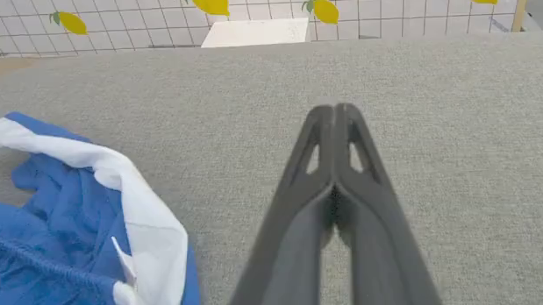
Query: ok so the point at (411, 52) and the point at (403, 182), which one is further away from the camera in this shot
Result: the point at (411, 52)
Query: How far is the point at (219, 130) from where the picture was taken?
Result: 13.2in
Query: Depth estimate for the point at (335, 264), please.
Result: 9.4in
Query: How far from the camera would you say the point at (511, 253) is?
Result: 8.8in
Query: The point at (494, 18) is how far from the camera?
Result: 33.4in
Query: Please tell me the depth of the point at (533, 36) as seen from the camera.
Result: 15.4in
